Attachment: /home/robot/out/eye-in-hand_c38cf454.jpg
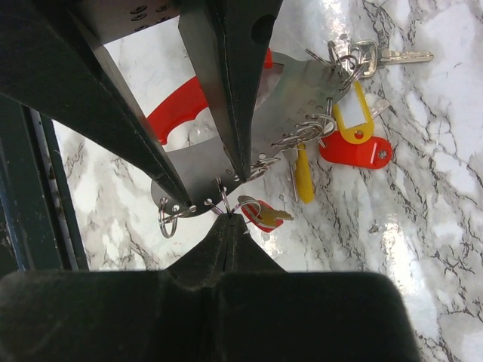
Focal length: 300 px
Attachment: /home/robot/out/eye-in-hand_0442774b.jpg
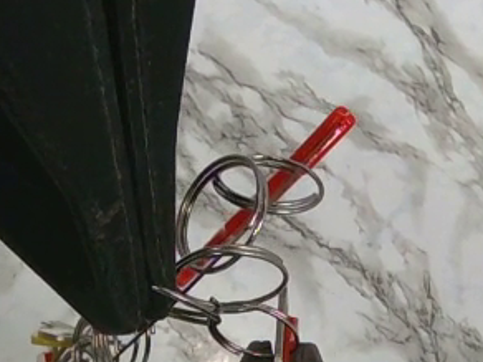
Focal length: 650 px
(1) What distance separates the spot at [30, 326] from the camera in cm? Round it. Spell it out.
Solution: forty-one centimetres
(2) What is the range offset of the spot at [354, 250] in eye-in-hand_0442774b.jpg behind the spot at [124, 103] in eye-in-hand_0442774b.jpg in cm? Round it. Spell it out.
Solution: thirty-eight centimetres
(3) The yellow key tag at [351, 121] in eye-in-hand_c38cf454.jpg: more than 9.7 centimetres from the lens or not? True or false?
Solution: true
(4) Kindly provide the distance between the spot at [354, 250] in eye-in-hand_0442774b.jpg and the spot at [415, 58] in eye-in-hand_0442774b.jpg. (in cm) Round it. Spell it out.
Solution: seventeen centimetres
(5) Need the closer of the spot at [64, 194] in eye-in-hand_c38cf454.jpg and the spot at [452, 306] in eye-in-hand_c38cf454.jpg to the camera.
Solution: the spot at [452, 306] in eye-in-hand_c38cf454.jpg
